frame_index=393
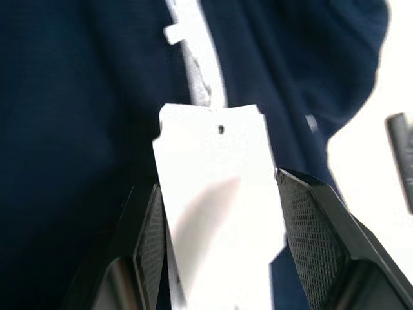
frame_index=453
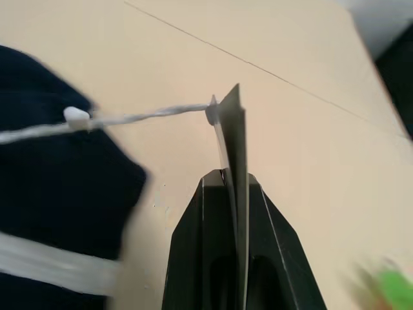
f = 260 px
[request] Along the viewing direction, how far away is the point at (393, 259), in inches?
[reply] roughly 8.9 inches
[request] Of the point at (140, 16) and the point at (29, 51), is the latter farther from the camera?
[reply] nope
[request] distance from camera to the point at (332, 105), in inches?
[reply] roughly 14.2 inches
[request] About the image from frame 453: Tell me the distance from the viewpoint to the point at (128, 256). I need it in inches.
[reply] roughly 5.8 inches
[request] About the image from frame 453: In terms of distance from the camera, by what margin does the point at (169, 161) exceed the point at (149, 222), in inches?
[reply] roughly 1.0 inches
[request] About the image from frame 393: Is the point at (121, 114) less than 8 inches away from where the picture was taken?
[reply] yep
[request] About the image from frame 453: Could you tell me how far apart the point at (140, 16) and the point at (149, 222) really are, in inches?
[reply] roughly 9.5 inches
